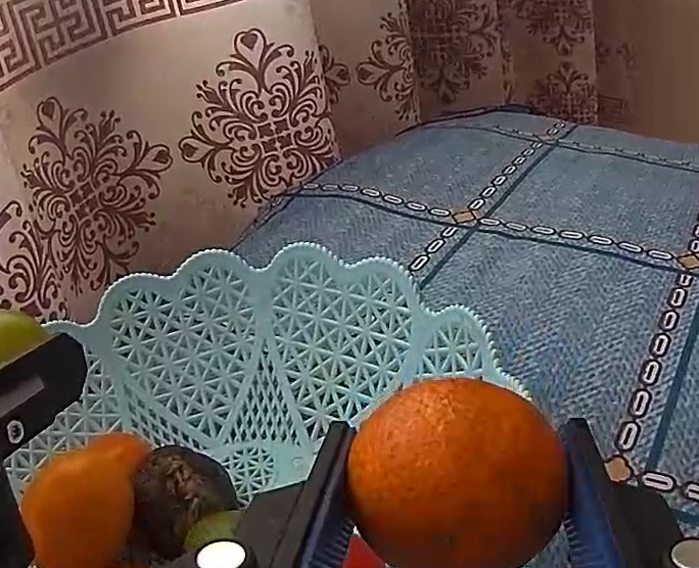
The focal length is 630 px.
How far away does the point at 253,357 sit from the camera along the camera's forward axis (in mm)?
258

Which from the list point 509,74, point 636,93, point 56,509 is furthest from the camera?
point 636,93

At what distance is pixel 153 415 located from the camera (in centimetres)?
25.6

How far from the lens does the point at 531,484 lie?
9.3cm

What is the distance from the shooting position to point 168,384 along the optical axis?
0.26 metres

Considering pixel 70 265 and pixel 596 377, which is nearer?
pixel 596 377

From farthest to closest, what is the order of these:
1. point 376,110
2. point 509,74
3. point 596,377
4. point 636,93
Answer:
1. point 636,93
2. point 509,74
3. point 376,110
4. point 596,377

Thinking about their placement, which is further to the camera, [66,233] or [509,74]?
[509,74]

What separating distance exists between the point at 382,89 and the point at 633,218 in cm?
27.2

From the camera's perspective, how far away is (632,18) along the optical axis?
957 mm

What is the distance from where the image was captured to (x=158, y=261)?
18.40 inches

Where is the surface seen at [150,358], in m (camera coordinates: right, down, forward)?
(-0.086, 0.031, 0.260)

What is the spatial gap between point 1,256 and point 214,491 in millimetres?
161

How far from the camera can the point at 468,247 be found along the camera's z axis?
319mm

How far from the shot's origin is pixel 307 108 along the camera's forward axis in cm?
42.3

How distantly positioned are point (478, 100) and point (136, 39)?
0.36 metres

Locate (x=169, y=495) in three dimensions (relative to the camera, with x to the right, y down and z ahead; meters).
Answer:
(-0.060, 0.068, 0.192)

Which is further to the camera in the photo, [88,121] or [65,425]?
[88,121]

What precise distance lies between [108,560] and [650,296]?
0.24 meters

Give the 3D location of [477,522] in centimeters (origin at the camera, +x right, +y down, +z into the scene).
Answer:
(1.9, 3.7, 9.1)

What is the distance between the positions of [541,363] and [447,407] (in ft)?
0.52

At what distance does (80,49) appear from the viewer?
1.215ft

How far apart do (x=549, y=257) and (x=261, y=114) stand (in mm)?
219
